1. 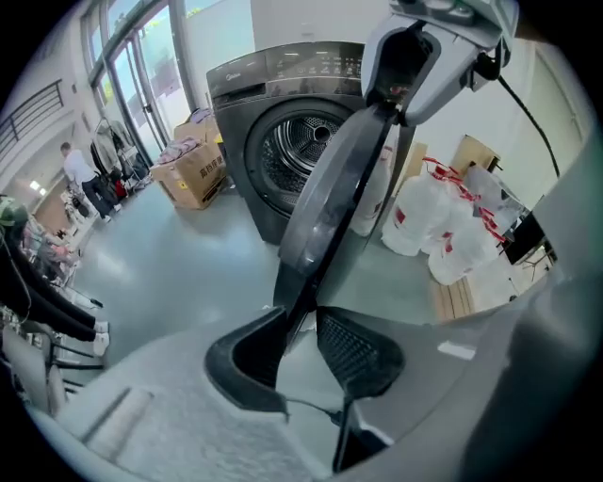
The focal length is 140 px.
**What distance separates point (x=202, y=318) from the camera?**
About 58.9 cm.

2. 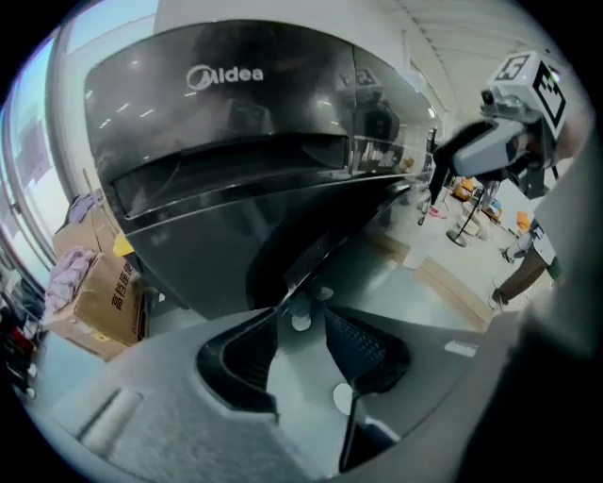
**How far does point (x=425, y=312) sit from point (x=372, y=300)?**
About 40.6 cm.

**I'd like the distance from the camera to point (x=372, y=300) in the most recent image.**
About 76.6 cm.

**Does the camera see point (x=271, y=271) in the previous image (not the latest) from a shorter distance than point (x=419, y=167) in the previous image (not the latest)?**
Yes.

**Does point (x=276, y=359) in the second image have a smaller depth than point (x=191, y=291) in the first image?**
Yes.

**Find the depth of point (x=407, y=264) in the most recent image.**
About 97.8 cm.

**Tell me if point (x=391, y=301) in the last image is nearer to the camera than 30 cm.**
No.

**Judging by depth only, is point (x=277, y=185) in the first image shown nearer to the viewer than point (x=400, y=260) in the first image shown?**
Yes.

